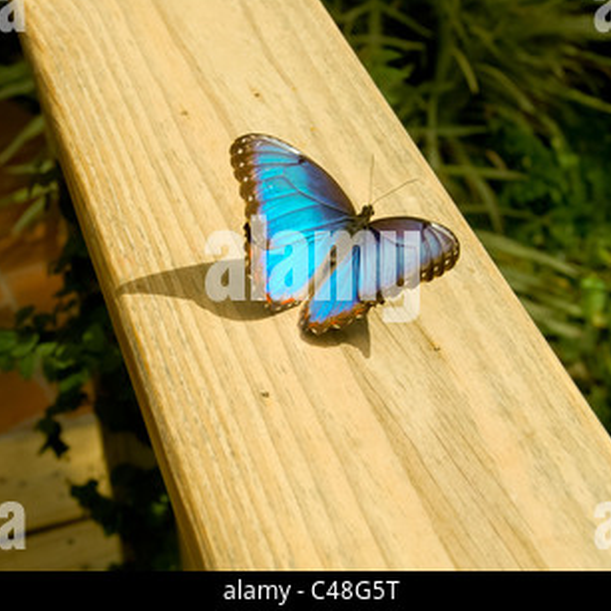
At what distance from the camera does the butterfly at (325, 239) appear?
Looks like 63.2 centimetres.
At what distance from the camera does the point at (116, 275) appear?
Looks like 55.8 centimetres.
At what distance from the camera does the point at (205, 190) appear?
Looks like 58.4 centimetres.
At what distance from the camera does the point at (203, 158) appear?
Looks like 59.2 centimetres.
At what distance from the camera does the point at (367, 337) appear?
Looks like 56.3 centimetres.
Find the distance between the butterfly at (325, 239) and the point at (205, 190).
The distance is about 7.1 centimetres.
